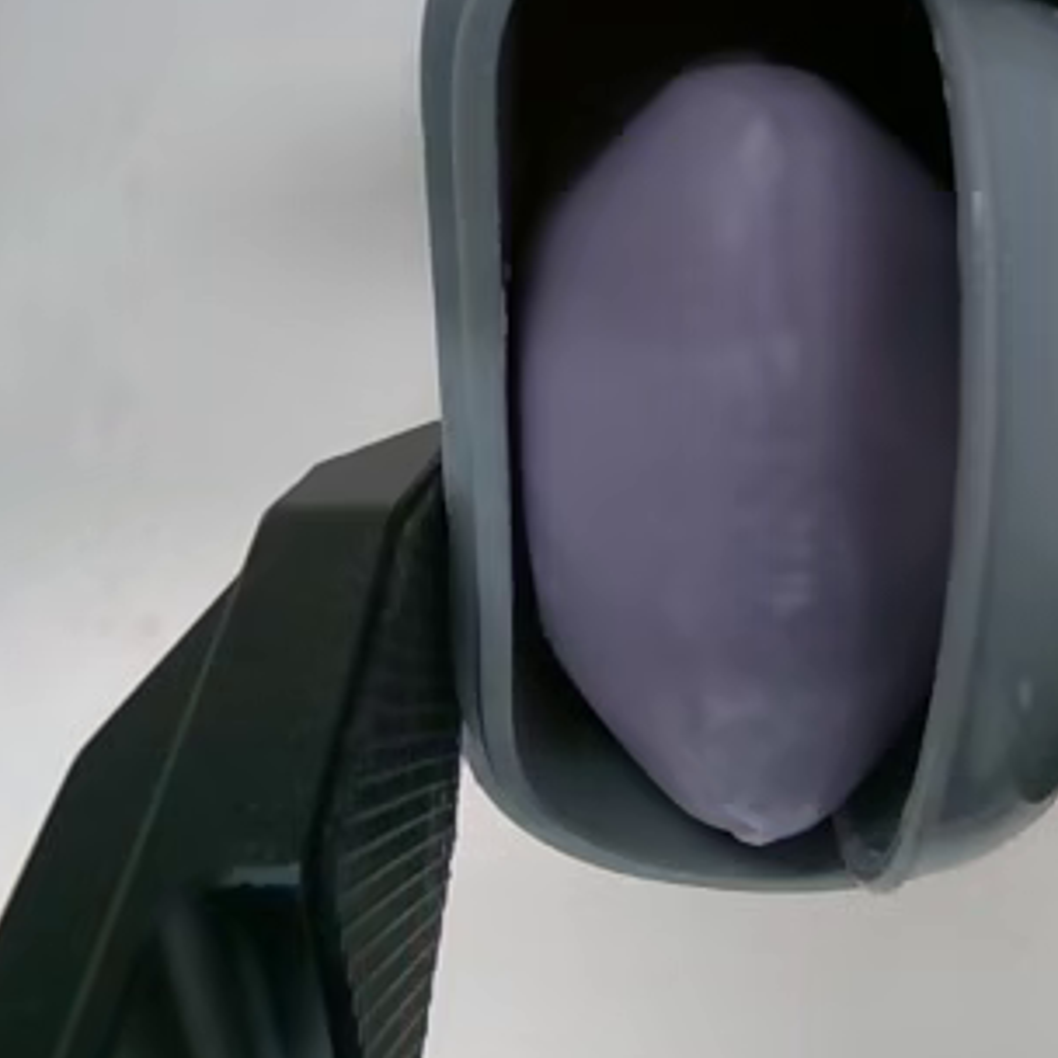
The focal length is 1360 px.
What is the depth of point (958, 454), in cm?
6.5
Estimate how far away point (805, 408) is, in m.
0.065
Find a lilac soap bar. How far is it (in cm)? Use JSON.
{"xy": [736, 314], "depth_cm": 6.5}
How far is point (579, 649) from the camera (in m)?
0.074
